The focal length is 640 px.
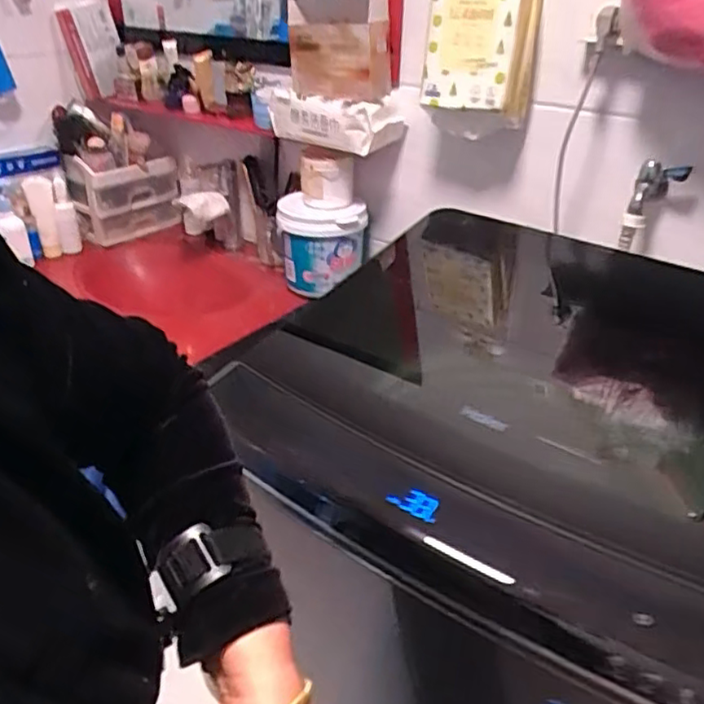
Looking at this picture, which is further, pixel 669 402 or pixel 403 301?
pixel 403 301

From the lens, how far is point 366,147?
117.4 centimetres

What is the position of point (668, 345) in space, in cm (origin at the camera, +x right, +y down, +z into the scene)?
(50.9, -1.0, 102.8)

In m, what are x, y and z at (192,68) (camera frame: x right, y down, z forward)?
(-0.354, -0.632, 1.422)

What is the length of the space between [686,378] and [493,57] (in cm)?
60.1

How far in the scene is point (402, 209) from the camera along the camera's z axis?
1.264 metres

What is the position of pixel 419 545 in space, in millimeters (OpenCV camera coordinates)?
(59, 171, 564)

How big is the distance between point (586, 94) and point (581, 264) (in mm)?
274

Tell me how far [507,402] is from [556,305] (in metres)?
0.463

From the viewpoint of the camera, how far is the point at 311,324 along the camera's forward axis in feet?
6.133

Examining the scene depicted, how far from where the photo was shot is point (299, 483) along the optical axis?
64.0cm

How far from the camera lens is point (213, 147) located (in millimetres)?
1442

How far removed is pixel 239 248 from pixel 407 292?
43.3 centimetres

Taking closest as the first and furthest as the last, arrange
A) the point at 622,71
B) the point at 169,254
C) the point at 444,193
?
the point at 622,71 < the point at 444,193 < the point at 169,254

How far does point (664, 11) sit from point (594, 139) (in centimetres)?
25.4

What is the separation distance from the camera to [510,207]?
1.171 m

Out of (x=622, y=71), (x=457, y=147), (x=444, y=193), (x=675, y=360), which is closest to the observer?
(x=622, y=71)

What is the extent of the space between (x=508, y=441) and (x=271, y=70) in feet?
3.417

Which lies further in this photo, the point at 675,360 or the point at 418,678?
the point at 418,678

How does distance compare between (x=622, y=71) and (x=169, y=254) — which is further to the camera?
(x=169, y=254)

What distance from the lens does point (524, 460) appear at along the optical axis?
1640 millimetres

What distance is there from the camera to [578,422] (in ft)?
4.857

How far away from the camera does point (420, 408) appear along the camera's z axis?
1.813 metres
